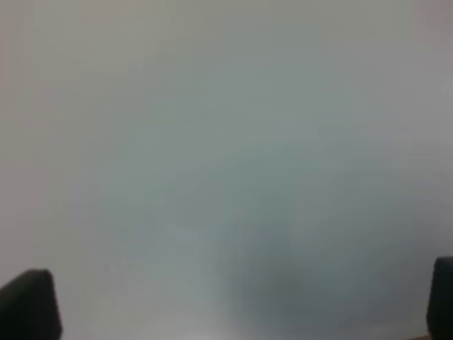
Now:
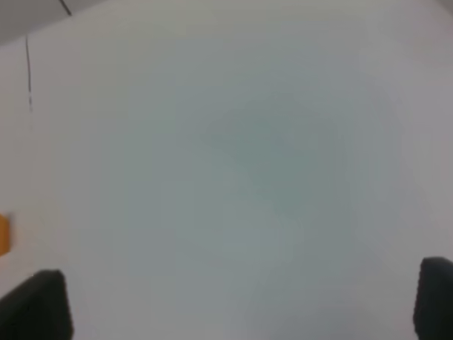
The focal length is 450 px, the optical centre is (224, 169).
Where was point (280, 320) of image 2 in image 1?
[288, 257]
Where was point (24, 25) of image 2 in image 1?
out of view
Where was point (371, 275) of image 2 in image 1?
[394, 223]
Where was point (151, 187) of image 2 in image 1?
[158, 78]
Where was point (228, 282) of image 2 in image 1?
[237, 208]
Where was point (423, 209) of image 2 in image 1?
out of view
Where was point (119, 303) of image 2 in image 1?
[113, 213]
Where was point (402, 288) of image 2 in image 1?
[425, 242]
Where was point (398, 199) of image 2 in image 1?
[443, 138]
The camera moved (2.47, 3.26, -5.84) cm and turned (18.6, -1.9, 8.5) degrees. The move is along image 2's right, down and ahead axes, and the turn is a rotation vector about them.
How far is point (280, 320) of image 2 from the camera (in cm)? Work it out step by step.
Same point in image 1: (288, 257)
Lens distortion: small
With the camera's turn undone = (288, 257) rotated by (-18.6, 1.9, -8.5) degrees = (338, 412)
Shift in y = 412 - 320 = 92 px
Pixels from centre = 412 - 169 = 243 px
Depth = (focal length · move down - pixels from centre · move ahead) / shift = (450 · 3.26 - 243 · (-5.84)) / 92 = (1467 - (-1419.12)) / 92 = 2886.12 / 92 = 31.4 cm
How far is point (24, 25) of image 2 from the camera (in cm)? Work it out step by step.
Same point in image 1: out of view, so can't triangulate
Estimated depth ≈ 56.2 cm
